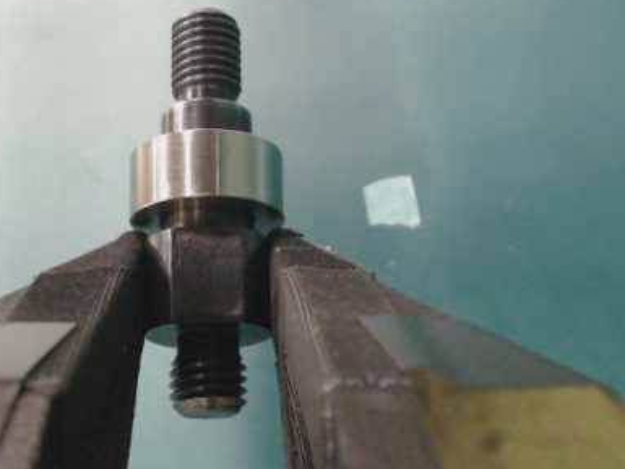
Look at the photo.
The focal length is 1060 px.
camera depth of pixel [346, 94]: 0.215 metres
camera depth of pixel [581, 468]: 0.073 metres
camera depth of pixel [364, 198]: 0.207 metres
camera depth of pixel [107, 294]: 0.118 metres
camera depth of pixel [585, 192]: 0.203 metres
camera depth of pixel [255, 301]: 0.155 metres
Euclidean distance pixel [107, 294] to pixel [364, 198]: 0.096 metres
